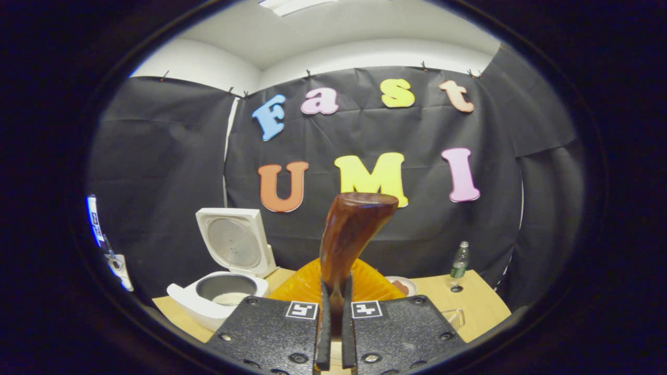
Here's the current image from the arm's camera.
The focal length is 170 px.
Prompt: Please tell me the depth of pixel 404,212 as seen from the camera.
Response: About 744 millimeters.

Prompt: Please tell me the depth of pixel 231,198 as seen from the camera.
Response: About 882 millimeters.

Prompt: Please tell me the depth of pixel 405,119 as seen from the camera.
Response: About 777 millimeters.

